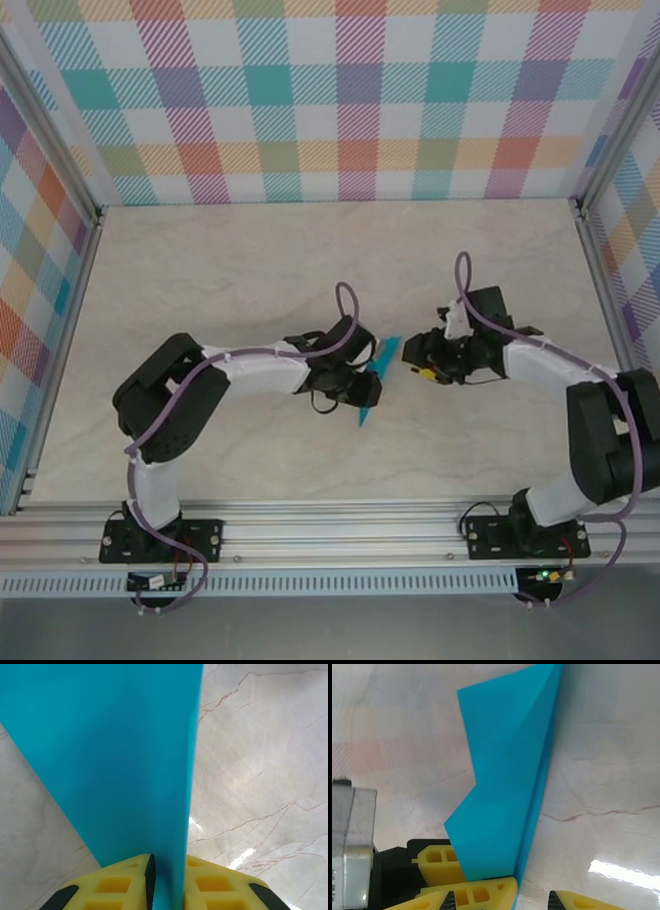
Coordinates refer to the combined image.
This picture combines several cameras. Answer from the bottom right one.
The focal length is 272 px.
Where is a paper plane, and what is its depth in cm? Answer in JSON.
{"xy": [507, 787], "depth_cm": 14.6}
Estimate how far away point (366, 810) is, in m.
0.113
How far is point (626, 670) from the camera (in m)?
0.107
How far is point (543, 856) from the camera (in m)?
0.165
